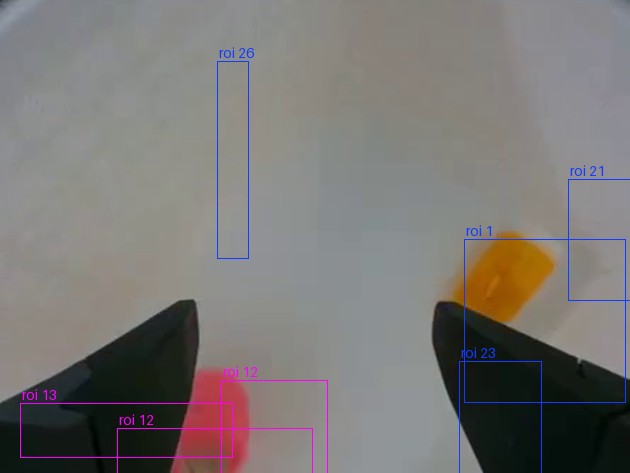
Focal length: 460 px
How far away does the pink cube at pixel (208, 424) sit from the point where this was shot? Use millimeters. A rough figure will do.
320 mm

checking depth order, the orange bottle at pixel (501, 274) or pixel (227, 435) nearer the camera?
Pixel (227, 435)

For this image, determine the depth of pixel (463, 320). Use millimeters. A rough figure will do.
95 mm

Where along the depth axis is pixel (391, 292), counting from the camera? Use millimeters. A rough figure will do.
373 mm

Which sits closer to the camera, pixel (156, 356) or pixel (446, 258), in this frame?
Pixel (156, 356)

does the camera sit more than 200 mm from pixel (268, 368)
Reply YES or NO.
YES

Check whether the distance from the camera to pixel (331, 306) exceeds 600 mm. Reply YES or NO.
NO

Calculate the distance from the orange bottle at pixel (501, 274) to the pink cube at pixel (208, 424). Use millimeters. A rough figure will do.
249 mm

